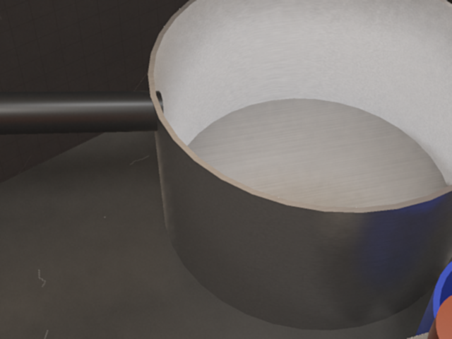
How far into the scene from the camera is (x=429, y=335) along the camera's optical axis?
0.816 feet

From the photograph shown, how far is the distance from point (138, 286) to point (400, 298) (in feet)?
0.508

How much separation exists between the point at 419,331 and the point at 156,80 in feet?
0.640

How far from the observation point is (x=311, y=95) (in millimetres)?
563

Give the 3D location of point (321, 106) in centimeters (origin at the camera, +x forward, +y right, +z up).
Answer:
(56.1, 7.0, 4.6)

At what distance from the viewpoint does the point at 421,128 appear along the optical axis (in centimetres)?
52.8

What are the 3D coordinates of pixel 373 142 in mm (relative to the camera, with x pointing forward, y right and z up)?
(537, 104, 19)

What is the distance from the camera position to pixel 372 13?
0.500 metres

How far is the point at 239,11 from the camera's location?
493 mm

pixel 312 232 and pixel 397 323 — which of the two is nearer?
pixel 312 232

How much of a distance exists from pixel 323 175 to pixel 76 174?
16.8cm

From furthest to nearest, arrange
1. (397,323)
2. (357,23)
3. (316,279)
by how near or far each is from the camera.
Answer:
(357,23) → (397,323) → (316,279)

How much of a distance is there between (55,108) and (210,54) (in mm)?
145

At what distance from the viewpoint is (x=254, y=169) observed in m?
0.519

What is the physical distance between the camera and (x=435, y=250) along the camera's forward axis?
411 mm

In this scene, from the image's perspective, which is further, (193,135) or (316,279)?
(193,135)

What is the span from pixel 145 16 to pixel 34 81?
144 millimetres

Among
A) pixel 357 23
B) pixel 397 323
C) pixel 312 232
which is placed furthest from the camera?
pixel 357 23

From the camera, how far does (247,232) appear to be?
0.387 meters

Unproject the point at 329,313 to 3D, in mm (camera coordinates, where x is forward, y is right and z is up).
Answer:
(428, 58, -81)

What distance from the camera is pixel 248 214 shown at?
375 mm

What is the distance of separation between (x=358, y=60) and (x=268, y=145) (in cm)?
8.6
